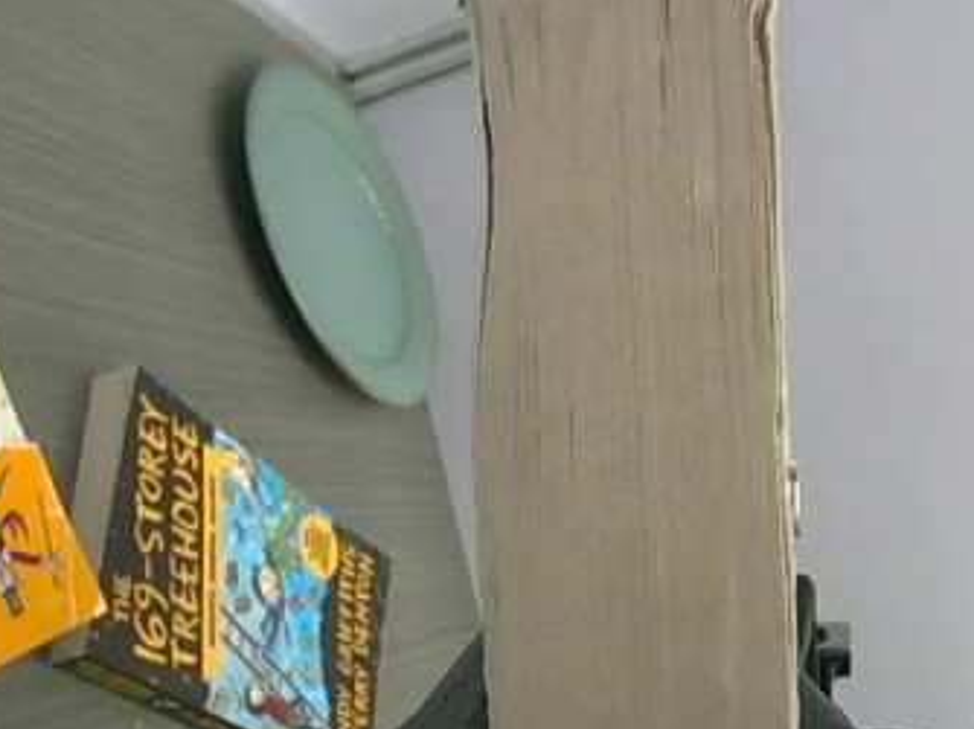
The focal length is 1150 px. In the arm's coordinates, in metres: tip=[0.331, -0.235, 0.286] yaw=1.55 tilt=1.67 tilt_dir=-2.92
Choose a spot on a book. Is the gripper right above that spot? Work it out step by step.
Book: at (239, 622)
Spot straight below the gripper: left of the image
Error right in the image ≈ 0.146 m
Error up in the image ≈ 0.268 m
Image right, in the arm's axes = (cos(yaw), sin(yaw)) = (cos(1.55), sin(1.55)) = (0.021, 1.000)
Image up, in the arm's axes = (-sin(yaw), cos(yaw)) = (-1.000, 0.021)
Move = error right * image right + error up * image up = 0.146 * (0.021, 1.000) + 0.268 * (-1.000, 0.021) = (-0.265, 0.152) m
New position = tip + move = (0.331, -0.235) + (-0.265, 0.152) = (0.066, -0.083) m
Distance to move = sqrt((-0.265)^2 + 0.152^2) = 0.305 m
Lined up (within 0.02 m)? 0.305 >= 0.02, so no
